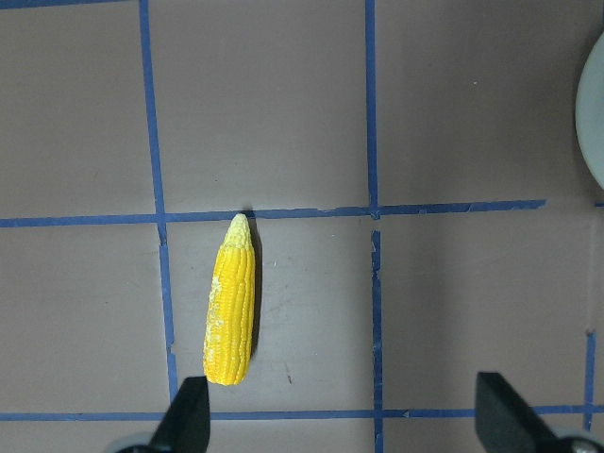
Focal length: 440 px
For alignment with the corn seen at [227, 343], what lateral step should the arm take, in cm? left by 9.5
From this vantage point, how far off is the corn, in cm? Number only. 45.8
